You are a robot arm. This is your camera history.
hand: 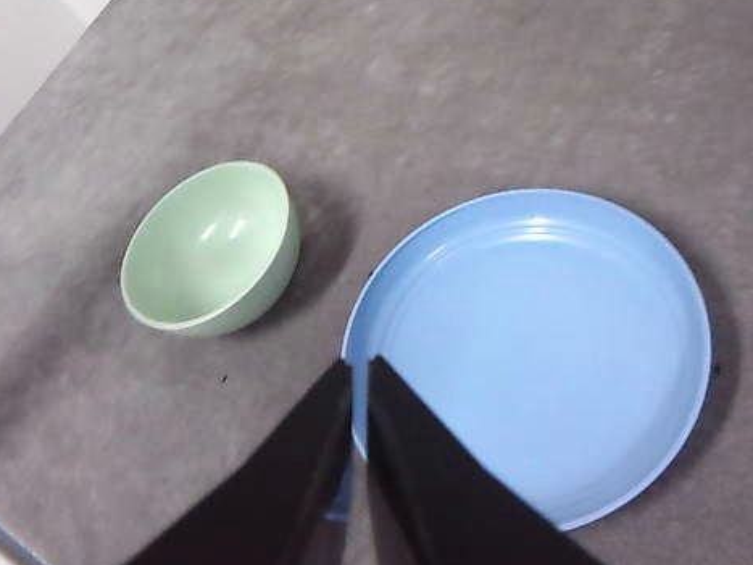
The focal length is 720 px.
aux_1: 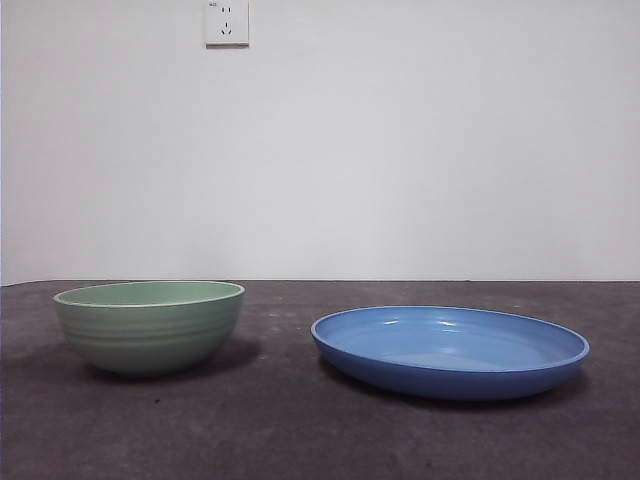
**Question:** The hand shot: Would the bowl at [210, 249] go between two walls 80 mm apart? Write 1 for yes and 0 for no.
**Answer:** 0

